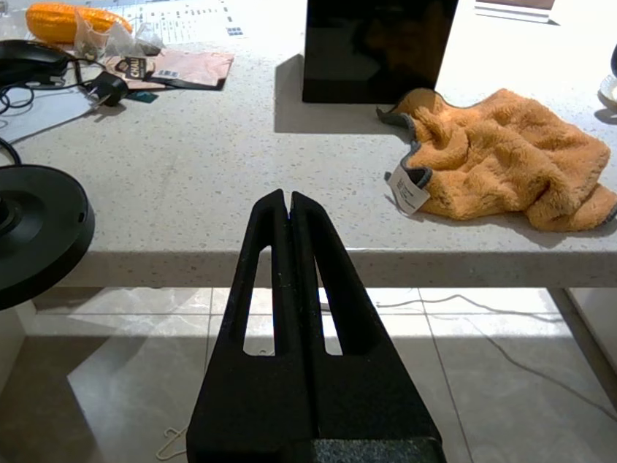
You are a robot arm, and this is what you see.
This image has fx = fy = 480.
**Estimate the true distance between the surface at (539,171) and the tea bag seen at (112,37). Answer in inches.**
17.3

**Find the depth of the surface at (522,423). Answer in inches.**
42.7

**For the surface at (539,171) and the surface at (554,43), which is farther from the camera?**
surface at (554,43)

**Distance from the surface at (6,198) to the surface at (522,423)? Answer in inches.**
44.3

**Can you tell how much farther the camera is from the tea bag seen at (112,37) than from the surface at (423,144)? Answer in inches.**
3.4

